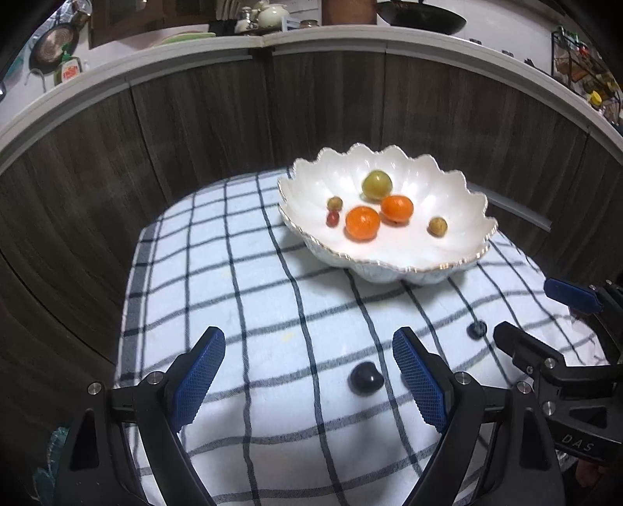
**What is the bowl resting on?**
A white and dark checked cloth

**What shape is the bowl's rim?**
The rim is round with scalloped, wavy edges.

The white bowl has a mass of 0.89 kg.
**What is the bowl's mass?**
The bowl's mass is 0.89 kg.

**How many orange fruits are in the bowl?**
There are two orange fruits in the bowl.

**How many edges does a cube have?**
Twelve edges

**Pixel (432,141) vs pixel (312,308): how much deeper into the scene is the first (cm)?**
About 26.9 centimetres.

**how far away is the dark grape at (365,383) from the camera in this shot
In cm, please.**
About 16.6 centimetres.

